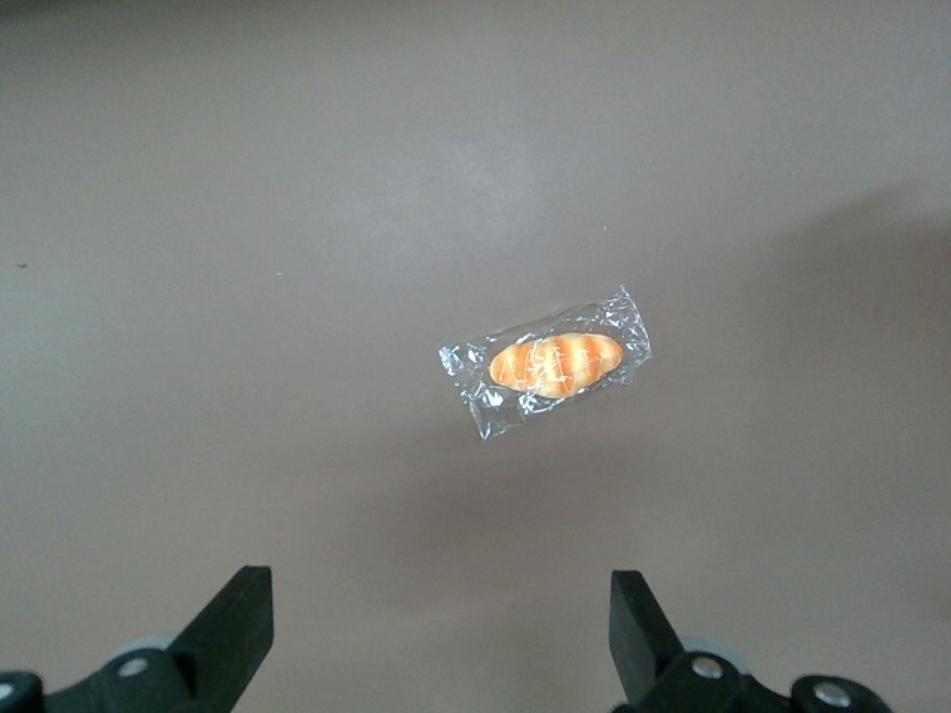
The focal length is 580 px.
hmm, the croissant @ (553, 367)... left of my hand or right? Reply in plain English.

In the photo, the croissant @ (553, 367) is found to the right of the gripper.

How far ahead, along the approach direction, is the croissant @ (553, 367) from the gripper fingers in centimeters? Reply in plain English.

The approach depth from the fingertips to the croissant @ (553, 367) is about 40.7 centimeters.

